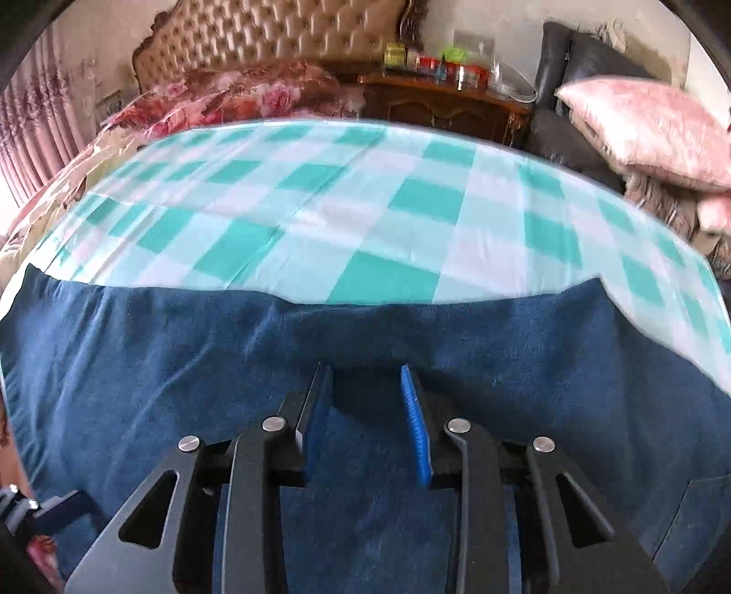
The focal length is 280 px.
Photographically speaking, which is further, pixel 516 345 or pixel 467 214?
pixel 467 214

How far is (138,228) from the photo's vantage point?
0.736 ft

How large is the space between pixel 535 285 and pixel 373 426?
0.455ft

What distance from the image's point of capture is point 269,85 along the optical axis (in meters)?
0.692

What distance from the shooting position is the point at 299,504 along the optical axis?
88mm

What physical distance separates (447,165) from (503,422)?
25.4 cm

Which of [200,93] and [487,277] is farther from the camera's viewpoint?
[200,93]

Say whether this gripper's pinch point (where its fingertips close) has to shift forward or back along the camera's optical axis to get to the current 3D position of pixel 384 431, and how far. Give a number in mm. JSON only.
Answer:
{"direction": "back", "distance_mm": 25}

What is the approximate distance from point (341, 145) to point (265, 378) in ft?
0.918

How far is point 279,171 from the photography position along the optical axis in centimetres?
26.0

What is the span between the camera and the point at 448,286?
166 mm

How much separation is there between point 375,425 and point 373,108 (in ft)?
3.216

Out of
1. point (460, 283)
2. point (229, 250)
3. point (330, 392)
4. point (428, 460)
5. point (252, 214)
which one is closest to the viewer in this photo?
point (428, 460)

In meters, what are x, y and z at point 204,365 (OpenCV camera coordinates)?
(-0.080, 0.030, 0.119)

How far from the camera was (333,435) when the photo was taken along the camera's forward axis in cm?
10.4

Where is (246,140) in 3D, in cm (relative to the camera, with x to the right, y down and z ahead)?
(-18.1, -23.9, 33.8)

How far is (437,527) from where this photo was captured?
0.081 meters

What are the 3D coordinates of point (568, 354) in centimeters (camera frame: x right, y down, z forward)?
(9.3, 2.4, 10.8)

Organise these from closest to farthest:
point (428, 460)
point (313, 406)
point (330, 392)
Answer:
point (428, 460), point (313, 406), point (330, 392)

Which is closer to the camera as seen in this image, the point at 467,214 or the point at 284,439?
the point at 284,439

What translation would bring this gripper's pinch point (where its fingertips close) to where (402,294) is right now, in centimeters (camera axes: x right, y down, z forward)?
(1.8, -4.2, 3.3)

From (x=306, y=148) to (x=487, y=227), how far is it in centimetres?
22.8

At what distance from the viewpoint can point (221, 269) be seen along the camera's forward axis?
17.9 centimetres

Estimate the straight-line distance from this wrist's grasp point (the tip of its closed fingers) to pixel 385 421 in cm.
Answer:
2.6

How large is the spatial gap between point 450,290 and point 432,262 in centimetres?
2.5

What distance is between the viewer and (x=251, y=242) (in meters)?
0.193

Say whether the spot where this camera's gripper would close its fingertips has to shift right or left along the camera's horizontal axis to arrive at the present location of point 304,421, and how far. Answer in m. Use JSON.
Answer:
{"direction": "left", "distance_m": 0.020}
